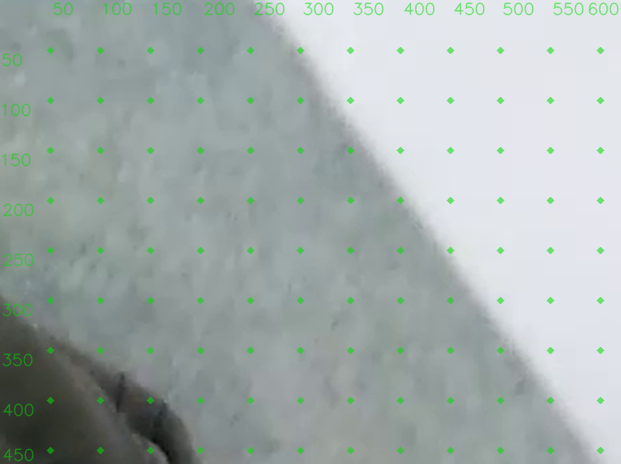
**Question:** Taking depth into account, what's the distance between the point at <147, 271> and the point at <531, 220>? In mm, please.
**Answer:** 202 millimeters

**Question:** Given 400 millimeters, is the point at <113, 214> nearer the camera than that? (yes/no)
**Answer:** Yes

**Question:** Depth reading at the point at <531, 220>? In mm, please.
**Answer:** 440 millimeters

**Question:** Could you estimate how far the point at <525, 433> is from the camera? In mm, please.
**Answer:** 493 millimeters

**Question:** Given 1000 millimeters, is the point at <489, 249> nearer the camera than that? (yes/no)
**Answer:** Yes

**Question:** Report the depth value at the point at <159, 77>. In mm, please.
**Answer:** 346 millimeters

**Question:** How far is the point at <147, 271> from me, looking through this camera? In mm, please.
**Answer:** 323 millimeters

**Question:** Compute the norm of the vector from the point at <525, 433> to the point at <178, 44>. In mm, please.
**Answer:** 285 millimeters

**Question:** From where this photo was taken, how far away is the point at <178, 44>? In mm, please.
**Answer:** 356 millimeters

